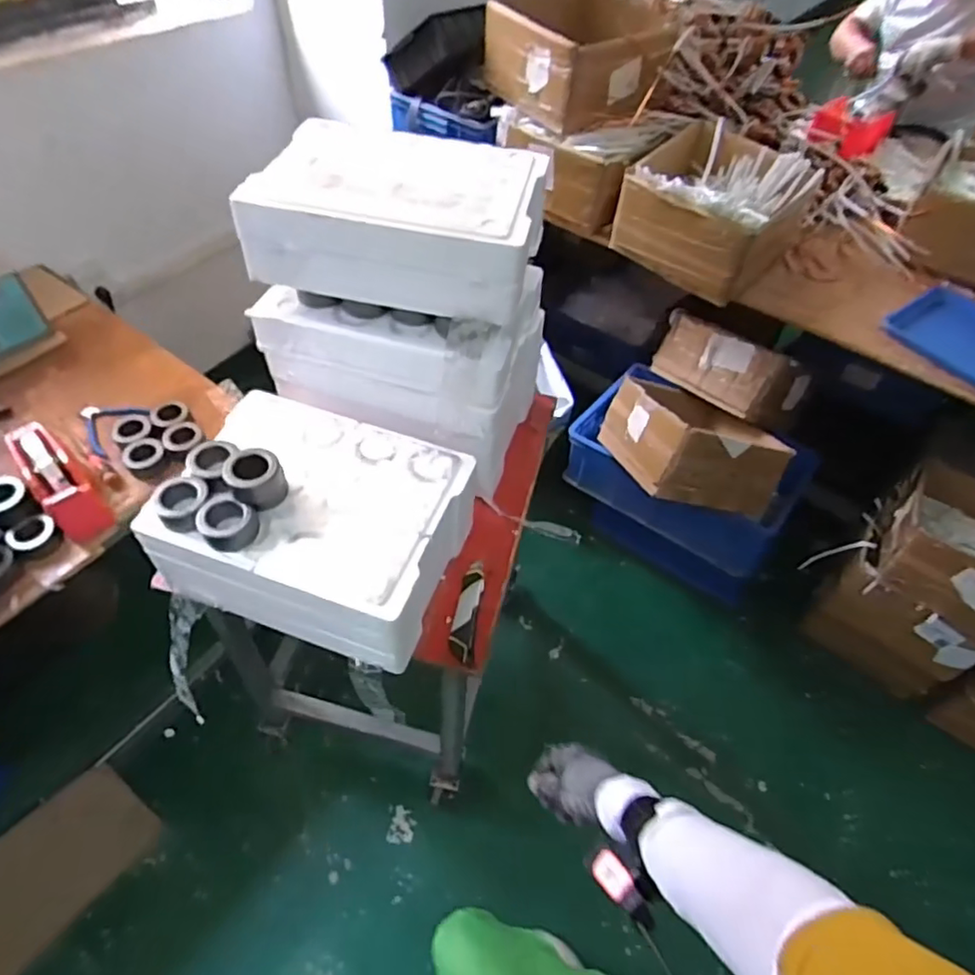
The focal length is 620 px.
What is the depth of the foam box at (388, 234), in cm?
91.2
